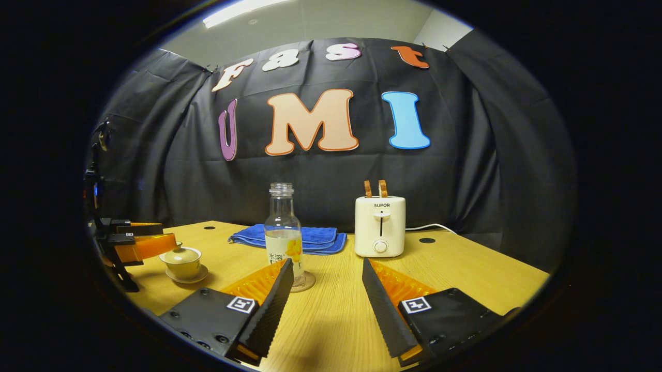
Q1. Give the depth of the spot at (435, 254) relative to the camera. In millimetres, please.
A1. approx. 322 millimetres

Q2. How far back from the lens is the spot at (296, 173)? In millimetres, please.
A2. approx. 609 millimetres

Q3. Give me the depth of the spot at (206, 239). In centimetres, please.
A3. approx. 41.7 centimetres

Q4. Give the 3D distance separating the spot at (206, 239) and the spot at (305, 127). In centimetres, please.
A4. approx. 58.8 centimetres

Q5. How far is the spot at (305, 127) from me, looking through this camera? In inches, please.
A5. approx. 23.1 inches

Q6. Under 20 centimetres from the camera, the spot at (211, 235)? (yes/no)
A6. no

